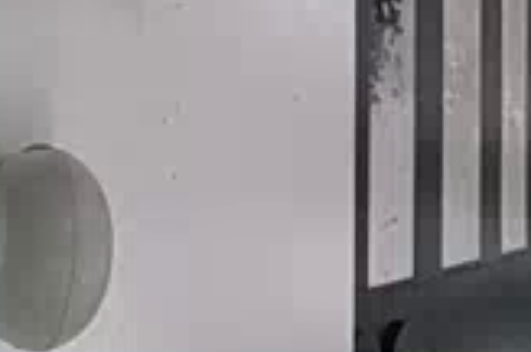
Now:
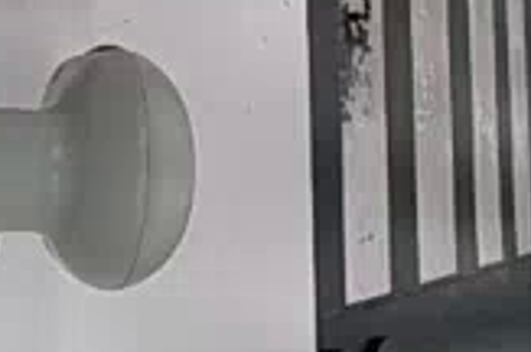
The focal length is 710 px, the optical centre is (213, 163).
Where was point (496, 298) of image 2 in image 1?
[517, 285]
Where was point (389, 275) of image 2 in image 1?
[411, 260]
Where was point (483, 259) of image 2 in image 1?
[506, 245]
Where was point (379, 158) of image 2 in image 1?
[406, 141]
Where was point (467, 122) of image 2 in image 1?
[496, 106]
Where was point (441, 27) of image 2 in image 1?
[473, 9]
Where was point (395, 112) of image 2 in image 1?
[425, 98]
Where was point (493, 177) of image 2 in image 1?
[520, 163]
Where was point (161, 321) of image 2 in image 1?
[204, 314]
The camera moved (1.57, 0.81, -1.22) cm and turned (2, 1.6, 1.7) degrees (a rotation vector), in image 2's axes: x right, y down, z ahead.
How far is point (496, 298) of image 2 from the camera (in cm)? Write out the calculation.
Match in image 1: (517, 285)
Lens distortion: small
Corrected for the turn = (517, 285) rotated by (-2, -1.6, -1.7) degrees = (499, 300)
Parallax in x = 499 - 496 = 3 px, too small to triangulate
Estimated depth ≈ 403.3 cm
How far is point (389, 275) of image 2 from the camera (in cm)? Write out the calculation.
Match in image 1: (411, 260)
Lens distortion: small
Corrected for the turn = (411, 260) rotated by (-2, -1.6, -1.7) degrees = (394, 279)
Parallax in x = 394 - 389 = 5 px, too small to triangulate
Estimated depth ≈ 269.9 cm
